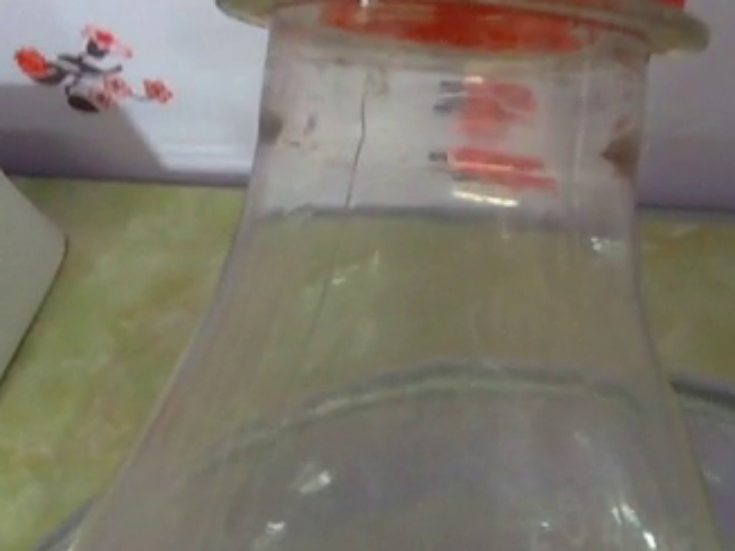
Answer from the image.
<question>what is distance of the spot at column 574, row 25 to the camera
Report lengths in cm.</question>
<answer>7.5cm.</answer>
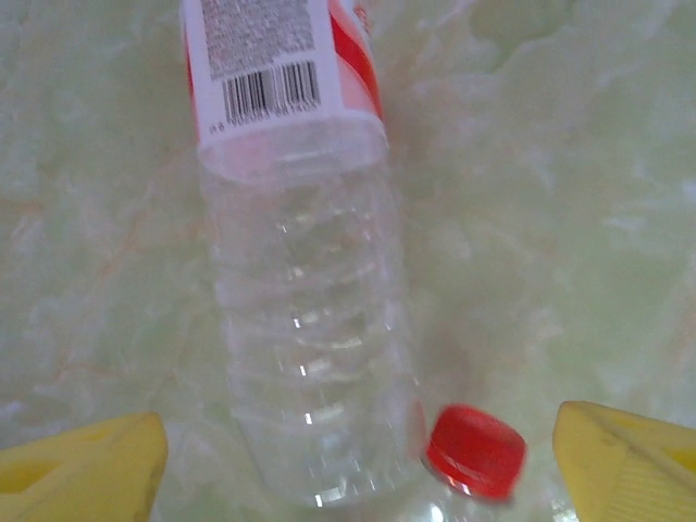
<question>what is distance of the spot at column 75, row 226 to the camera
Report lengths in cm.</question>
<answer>19.8cm.</answer>
